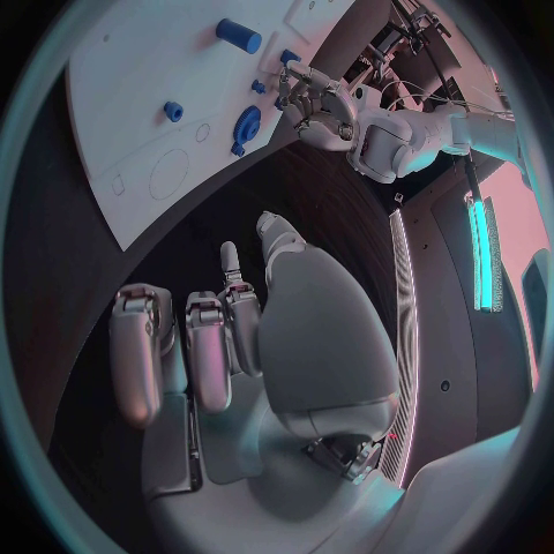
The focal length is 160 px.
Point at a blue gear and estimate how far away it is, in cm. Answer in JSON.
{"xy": [247, 127], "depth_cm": 22.0}
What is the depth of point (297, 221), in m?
0.916
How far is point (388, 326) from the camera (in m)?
1.218
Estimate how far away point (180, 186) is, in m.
0.199
